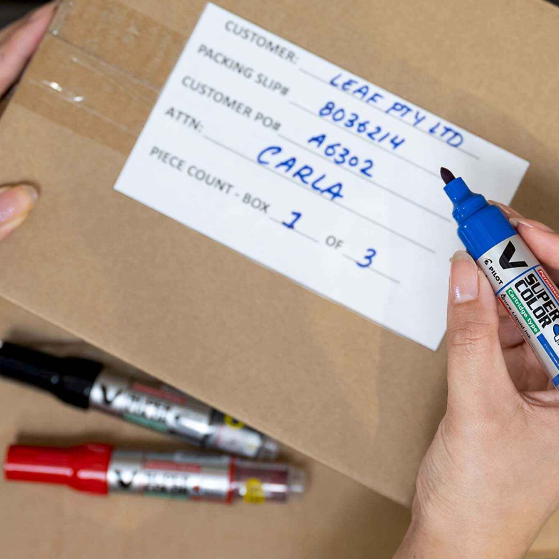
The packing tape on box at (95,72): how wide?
5.2 centimeters
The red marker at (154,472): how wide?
1.9 centimeters
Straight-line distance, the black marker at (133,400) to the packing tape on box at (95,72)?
14.2 centimeters
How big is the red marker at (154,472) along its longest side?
13.3 centimeters
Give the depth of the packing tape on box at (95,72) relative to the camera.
32.0 centimeters
